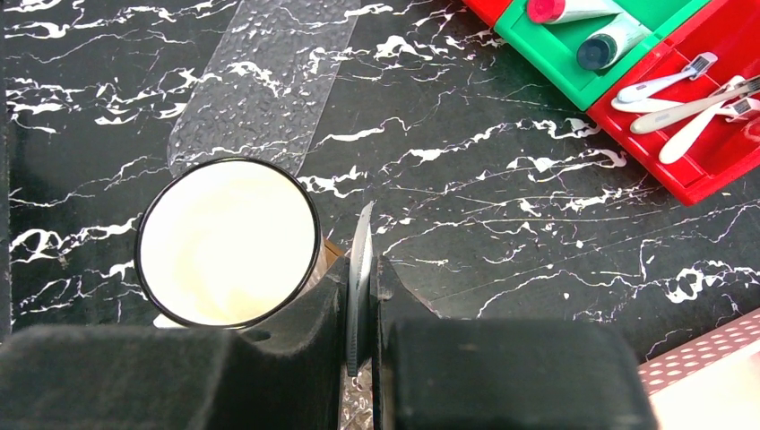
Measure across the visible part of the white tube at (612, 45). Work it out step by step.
Real size ≈ 2.9 cm
Endpoints: (599, 30), (621, 56)
Apparent size = √((621 − 599)² + (56 − 30)²) = 34 px
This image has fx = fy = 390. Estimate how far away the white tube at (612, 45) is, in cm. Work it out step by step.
Distance = focal length × real size ÷ apparent size = 390 × 2.9 ÷ 34 = 33.3 cm
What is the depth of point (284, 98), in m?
0.362
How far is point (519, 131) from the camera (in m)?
0.371
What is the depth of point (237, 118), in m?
0.350
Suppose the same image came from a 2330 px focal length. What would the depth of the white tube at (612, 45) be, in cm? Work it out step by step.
Distance = focal length × real size ÷ apparent size = 2330 × 2.9 ÷ 34 = 198.7 cm
